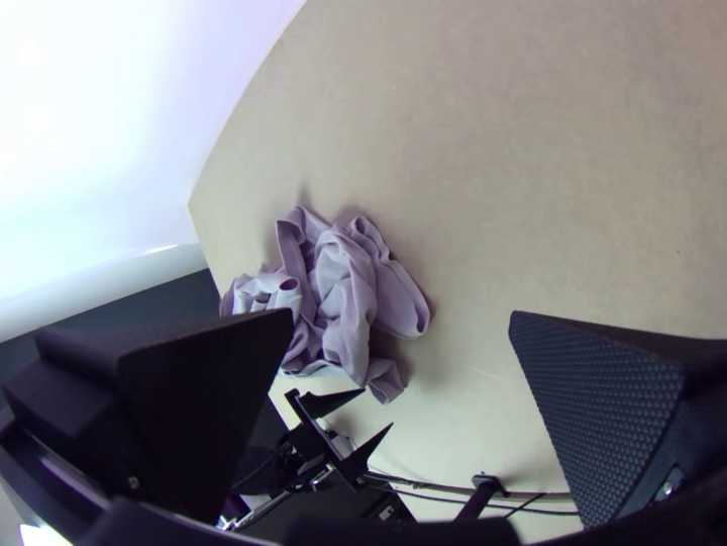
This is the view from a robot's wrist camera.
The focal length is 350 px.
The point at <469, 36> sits 25 centimetres from the camera.
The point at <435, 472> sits 51 centimetres from the camera.
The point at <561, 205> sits 25 centimetres from the camera.
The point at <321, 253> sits 45 centimetres from the camera.
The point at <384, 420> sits 55 centimetres from the camera.
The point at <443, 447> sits 47 centimetres from the camera.
